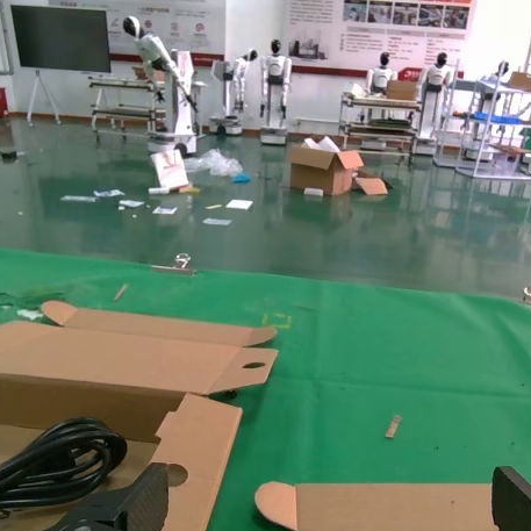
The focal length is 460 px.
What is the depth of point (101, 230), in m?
2.973
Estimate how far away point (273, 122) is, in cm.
575.9
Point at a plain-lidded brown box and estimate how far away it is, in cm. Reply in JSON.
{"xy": [320, 169], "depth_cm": 400.6}
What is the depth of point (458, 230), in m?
3.454
